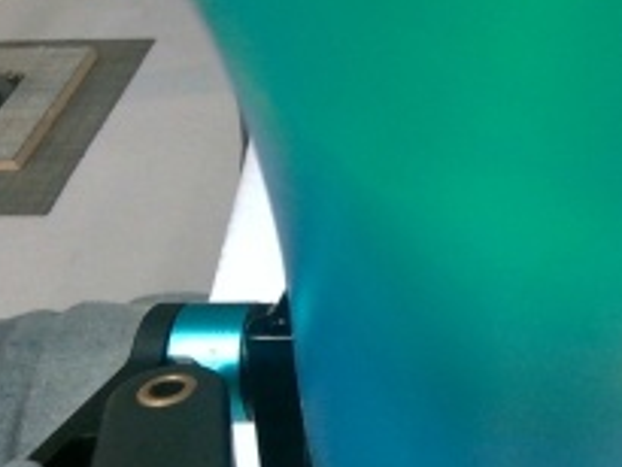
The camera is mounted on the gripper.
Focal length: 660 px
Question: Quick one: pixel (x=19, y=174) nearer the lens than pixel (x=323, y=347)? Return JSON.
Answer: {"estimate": false}

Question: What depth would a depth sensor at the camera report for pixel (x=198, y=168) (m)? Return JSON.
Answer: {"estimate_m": 1.43}

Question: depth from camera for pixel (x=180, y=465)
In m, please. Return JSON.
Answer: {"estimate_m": 0.06}

